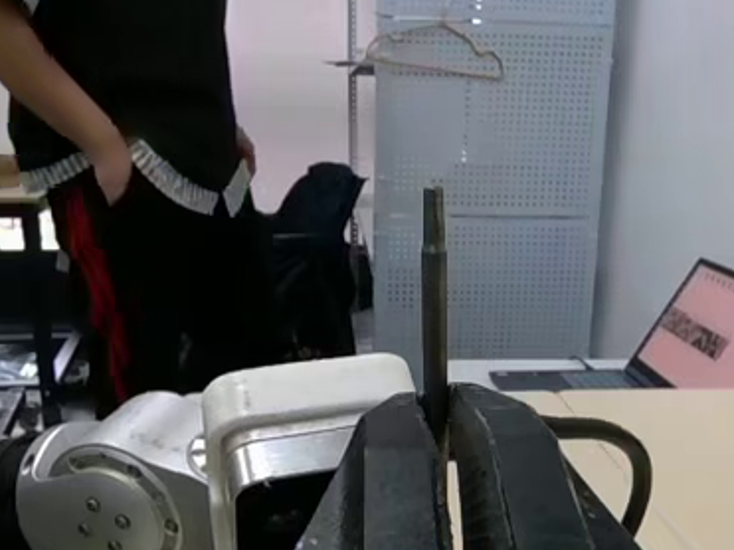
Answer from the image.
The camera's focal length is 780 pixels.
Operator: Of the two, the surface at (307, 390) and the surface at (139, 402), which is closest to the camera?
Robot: The surface at (307, 390)
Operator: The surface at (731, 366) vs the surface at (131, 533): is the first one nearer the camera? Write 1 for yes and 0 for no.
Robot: 0
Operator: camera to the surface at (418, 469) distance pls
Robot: Roughly 7.5 centimetres
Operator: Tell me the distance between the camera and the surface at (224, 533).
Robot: Roughly 17.0 centimetres
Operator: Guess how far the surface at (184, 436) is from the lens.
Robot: Roughly 27.6 centimetres
